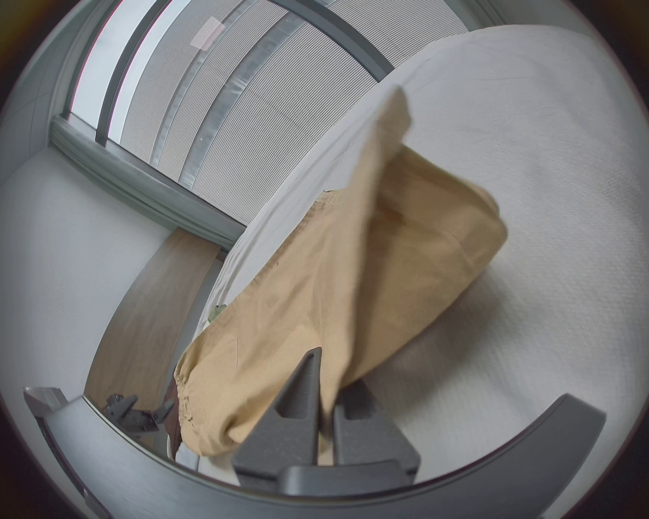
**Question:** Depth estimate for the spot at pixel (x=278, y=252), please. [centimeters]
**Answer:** Approximately 27.3 centimeters.

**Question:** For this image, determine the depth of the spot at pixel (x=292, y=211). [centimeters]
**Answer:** Approximately 36.4 centimeters.

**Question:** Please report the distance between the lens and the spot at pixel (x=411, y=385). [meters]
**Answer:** Approximately 0.065 meters.

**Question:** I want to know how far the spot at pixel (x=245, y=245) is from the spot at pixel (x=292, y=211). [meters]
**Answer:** Approximately 0.450 meters.

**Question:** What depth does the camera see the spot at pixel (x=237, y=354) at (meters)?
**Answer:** Approximately 0.194 meters.

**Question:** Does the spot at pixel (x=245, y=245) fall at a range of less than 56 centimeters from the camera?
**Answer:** Nope.

